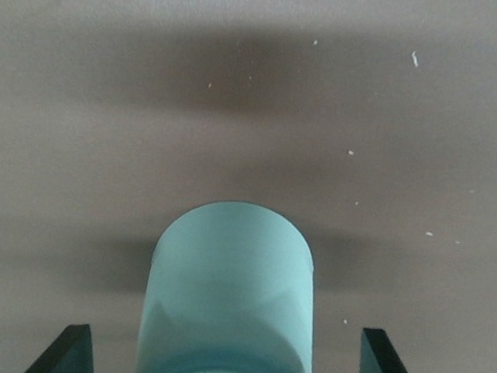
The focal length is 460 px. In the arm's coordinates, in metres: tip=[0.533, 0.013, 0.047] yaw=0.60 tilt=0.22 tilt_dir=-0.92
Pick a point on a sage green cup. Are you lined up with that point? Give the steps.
Sage green cup: pixel (227, 342)
Going straight down, the gripper lands at: (231, 339)
Error right in the picture ≈ 0.000 m
Error up in the picture ≈ 0.022 m
Picture right, in the arm's axes = (cos(yaw), sin(yaw)) = (cos(0.60), sin(0.60)) = (0.825, 0.565)
Picture up, in the arm's axes = (-sin(yaw), cos(yaw)) = (-0.565, 0.825)
Move = error right * picture right + error up * picture up = 0.000 * (0.825, 0.565) + 0.022 * (-0.565, 0.825) = (-0.012, 0.018) m
Target = tip + move = (0.533, 0.013) + (-0.012, 0.018) = (0.521, 0.031) m
Distance to move = sqrt((-0.012)^2 + 0.018^2) = 0.022 m
Lined up (within 0.02 m)? 0.022 >= 0.02, so no
